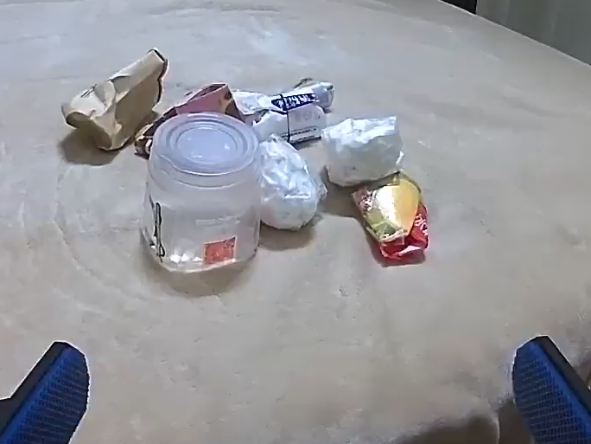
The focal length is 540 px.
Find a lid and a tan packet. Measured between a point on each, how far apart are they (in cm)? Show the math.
Lid: pixel (202, 149), depth ≈ 28.1 cm
Tan packet: pixel (111, 109), depth ≈ 36.9 cm
Gap in the image plane ≈ 9.5 cm
Depth gap = 36.9 − 28.1 = 8.8 cm
Straight-line distance = √(gap in the image plane² + depth gap²) = √(9.5² + 8.8²) = 12.9 cm
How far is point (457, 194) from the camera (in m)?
0.41
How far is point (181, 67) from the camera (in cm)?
52.2
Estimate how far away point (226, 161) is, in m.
0.28
